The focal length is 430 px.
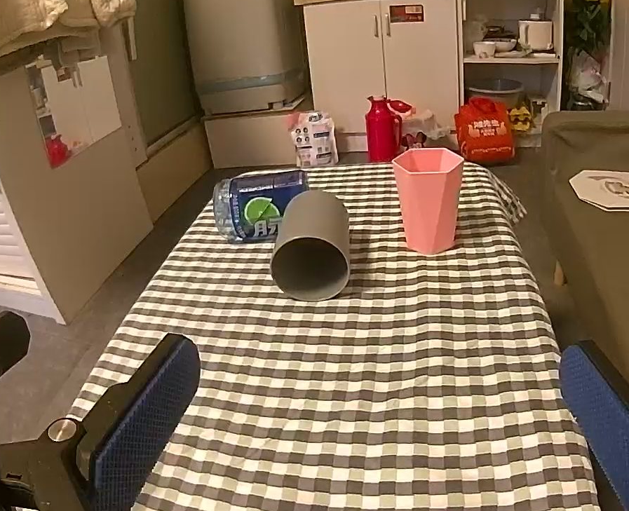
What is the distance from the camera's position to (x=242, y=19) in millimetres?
1718

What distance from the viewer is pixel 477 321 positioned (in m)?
0.34

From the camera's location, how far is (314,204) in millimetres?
418

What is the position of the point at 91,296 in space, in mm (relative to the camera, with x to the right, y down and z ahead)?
(-781, 154, 1363)

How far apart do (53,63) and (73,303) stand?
30.20 inches

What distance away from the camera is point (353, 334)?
357 millimetres

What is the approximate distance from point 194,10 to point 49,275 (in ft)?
4.40

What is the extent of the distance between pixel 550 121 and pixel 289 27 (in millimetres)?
1356

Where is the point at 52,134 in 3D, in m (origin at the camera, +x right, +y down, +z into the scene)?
(-0.841, -0.349, 1.146)

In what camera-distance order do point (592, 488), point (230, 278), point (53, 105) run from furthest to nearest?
point (53, 105), point (230, 278), point (592, 488)

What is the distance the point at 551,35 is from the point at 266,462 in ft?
6.97

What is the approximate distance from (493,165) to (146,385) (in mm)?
1893

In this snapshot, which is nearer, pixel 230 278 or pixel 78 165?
pixel 230 278

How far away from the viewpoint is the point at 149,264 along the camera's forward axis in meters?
1.49

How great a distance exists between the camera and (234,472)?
263 mm

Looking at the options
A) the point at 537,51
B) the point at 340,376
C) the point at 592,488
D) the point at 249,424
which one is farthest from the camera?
the point at 537,51

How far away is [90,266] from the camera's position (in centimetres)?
136.2

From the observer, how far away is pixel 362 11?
1687 mm

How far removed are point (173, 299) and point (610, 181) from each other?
991mm

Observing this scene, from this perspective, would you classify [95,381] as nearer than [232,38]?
Yes

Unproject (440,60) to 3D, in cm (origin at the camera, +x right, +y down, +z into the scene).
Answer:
(54.1, -86.5, 172.2)

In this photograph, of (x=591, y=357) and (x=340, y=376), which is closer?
(x=591, y=357)

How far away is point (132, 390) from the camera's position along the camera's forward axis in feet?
0.28
